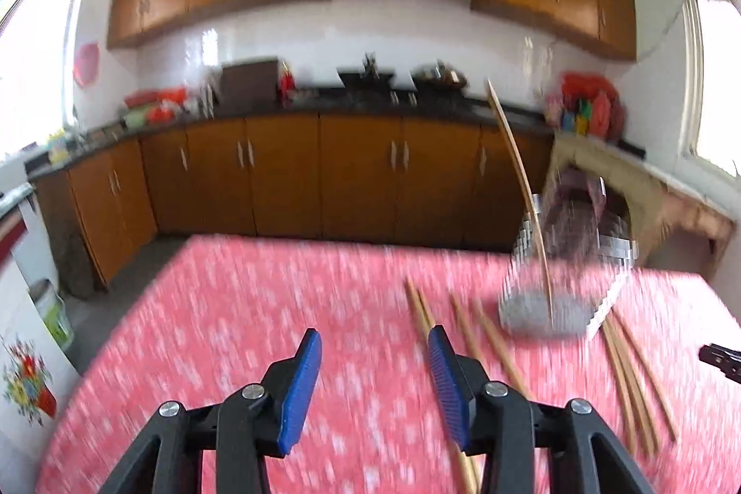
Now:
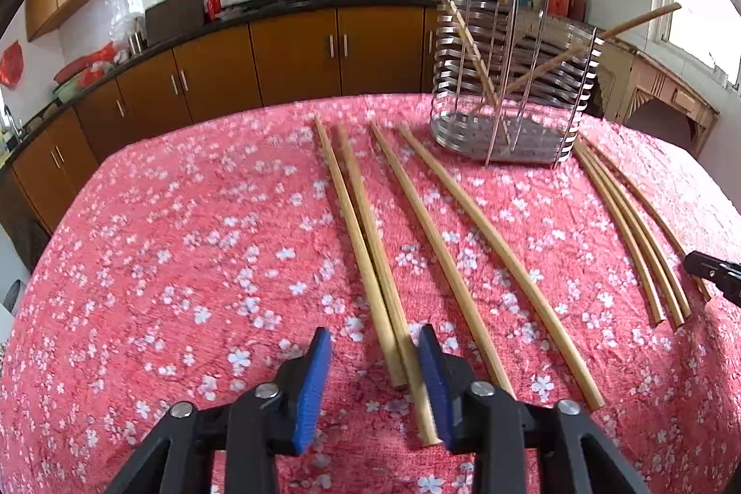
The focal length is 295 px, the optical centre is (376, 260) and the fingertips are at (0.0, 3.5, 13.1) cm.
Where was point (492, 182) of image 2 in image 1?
[536, 360]
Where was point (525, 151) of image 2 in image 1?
[563, 329]
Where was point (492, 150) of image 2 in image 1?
[539, 331]
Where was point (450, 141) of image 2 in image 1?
[511, 323]
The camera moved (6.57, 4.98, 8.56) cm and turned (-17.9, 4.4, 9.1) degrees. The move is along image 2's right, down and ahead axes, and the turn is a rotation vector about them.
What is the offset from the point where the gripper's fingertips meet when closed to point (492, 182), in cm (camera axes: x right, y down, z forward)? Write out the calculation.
In image 1: (536, 360)
Lens distortion: too large to triangulate
Depth ≈ 20.4 cm
Right of the camera ≈ 8.8 cm
Down from the camera ≈ -5.9 cm
From the fingertips = (right, down, depth) - fingertips = (8.8, -5.9, 20.4) - (0.0, 3.5, 13.1) = (8.8, -9.4, 7.3) cm
Would closing now pinch that exact spot? no
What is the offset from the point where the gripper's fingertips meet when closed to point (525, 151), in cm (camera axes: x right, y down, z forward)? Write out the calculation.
In image 1: (563, 329)
Lens distortion: too large to triangulate
Depth ≈ 22.0 cm
Right of the camera ≈ 13.0 cm
Down from the camera ≈ -9.5 cm
From the fingertips = (right, down, depth) - fingertips = (13.0, -9.5, 22.0) - (0.0, 3.5, 13.1) = (13.0, -13.0, 8.9) cm
Would closing now pinch that exact spot? no
